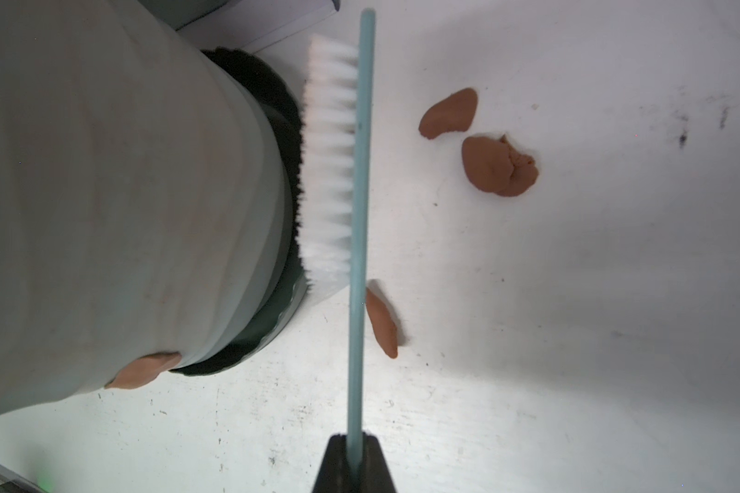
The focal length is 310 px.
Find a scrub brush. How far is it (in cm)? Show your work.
Location: (333, 202)
Endpoints: (298, 244), (366, 246)
Size in pixels = sqrt((366 - 298)^2 + (246 - 244)^2) = 68 px
True size ≈ 2.0 cm
Depth = focal length * true size / size in pixels = 310 * 2.0 / 68 = 9.1 cm
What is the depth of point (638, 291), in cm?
13.7
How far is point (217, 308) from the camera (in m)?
0.17
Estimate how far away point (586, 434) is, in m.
0.14
